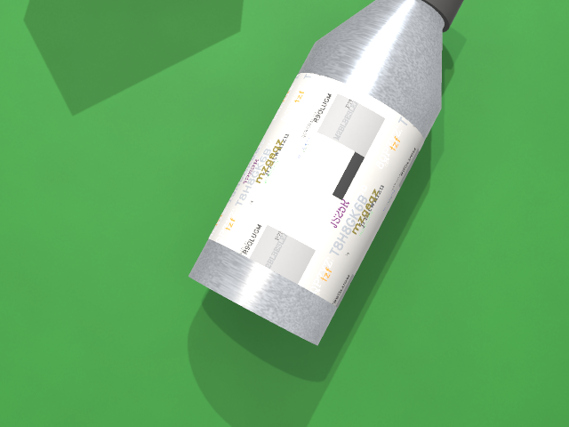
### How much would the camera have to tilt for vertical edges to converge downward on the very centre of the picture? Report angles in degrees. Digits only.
6

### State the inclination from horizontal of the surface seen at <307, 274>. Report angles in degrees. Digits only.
25

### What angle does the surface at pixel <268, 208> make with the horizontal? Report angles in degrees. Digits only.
25

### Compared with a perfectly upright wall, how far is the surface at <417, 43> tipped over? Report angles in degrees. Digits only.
57

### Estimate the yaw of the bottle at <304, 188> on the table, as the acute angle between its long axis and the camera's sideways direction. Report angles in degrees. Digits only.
62

